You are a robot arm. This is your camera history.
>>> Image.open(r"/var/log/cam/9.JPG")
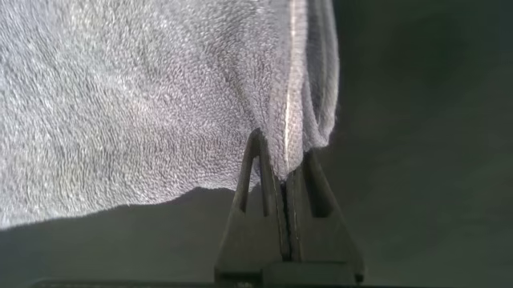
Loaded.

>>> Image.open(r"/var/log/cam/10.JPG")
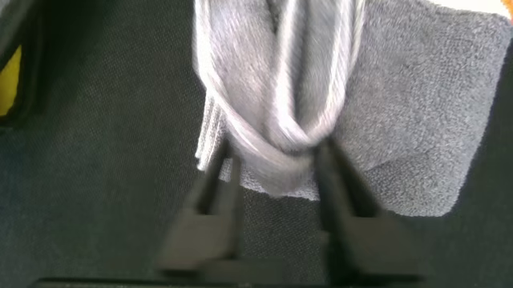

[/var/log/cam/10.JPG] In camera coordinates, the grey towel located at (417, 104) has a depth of 6.0 inches.
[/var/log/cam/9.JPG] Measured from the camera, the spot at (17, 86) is 5.7 inches away.
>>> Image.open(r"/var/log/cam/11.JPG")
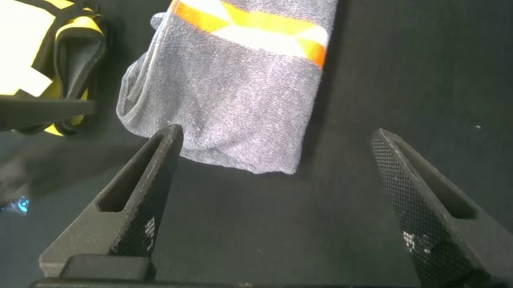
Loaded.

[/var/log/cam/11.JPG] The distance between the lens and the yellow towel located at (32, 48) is 11.0 inches.
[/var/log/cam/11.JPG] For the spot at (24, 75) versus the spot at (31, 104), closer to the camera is the spot at (31, 104).
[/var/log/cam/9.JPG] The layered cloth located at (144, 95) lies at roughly 5.9 inches from the camera.
